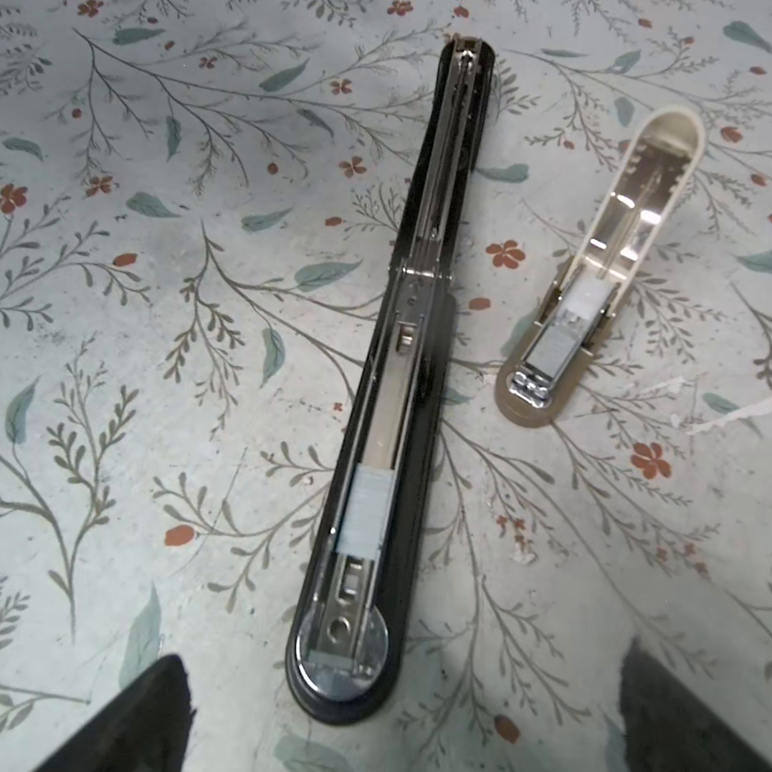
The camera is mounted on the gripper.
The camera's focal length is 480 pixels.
(1) If objects were handed over in order from the top of the image to the bottom, which of the long black stapler seen at (x=378, y=406) or the opened beige stapler seen at (x=585, y=288) would be handed over last?
Solution: The long black stapler.
(2) If the wrist camera rolled 180 degrees about its lens axis, on which side of the opened beige stapler seen at (x=585, y=288) would the long black stapler seen at (x=378, y=406) appear, left or right?
Solution: Right.
(3) Zoomed in at the top of this image and scrolling down, which of the opened beige stapler seen at (x=585, y=288) or the long black stapler seen at (x=378, y=406) comes into view first?
Solution: The opened beige stapler.
(4) If this photo were rotated 180 degrees, would the opened beige stapler seen at (x=585, y=288) end up left of centre?
Solution: Yes.
